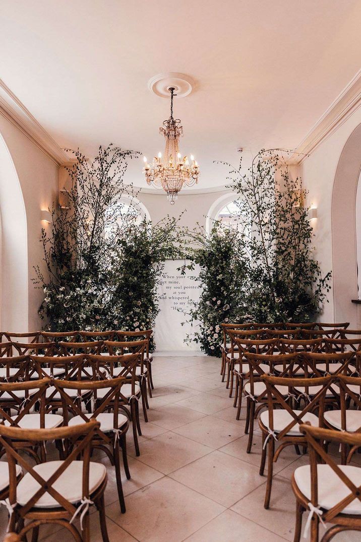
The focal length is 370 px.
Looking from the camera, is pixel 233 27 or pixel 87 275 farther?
pixel 87 275

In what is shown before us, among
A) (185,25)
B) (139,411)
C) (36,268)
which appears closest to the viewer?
(185,25)

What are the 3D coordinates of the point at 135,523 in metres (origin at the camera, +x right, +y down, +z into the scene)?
(-0.27, 1.53, 2.27)

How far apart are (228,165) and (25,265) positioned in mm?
4519

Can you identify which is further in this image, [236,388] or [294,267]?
[294,267]

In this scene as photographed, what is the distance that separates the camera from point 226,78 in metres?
4.32

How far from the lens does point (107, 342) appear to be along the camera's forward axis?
3533 millimetres

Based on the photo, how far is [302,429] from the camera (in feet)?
5.36

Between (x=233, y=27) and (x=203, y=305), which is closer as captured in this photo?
(x=233, y=27)

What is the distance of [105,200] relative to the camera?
657cm

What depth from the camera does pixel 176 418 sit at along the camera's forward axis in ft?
13.1

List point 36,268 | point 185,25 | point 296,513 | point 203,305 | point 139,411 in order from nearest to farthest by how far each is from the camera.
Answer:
1. point 296,513
2. point 185,25
3. point 139,411
4. point 36,268
5. point 203,305

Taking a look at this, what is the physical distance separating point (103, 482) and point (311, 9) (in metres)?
3.87

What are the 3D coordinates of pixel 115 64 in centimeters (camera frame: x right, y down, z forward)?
(-70, -222, 401)

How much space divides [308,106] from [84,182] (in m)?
3.89

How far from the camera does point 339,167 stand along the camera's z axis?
5398 millimetres

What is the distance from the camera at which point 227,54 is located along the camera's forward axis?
152 inches

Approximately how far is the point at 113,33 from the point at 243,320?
15.0 ft

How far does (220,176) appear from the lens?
27.3 ft

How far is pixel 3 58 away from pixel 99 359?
3.31 m

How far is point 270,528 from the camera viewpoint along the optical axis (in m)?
2.19

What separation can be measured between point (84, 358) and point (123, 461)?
832 millimetres

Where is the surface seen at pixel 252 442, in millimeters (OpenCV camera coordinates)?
(644, 1539, 3352)
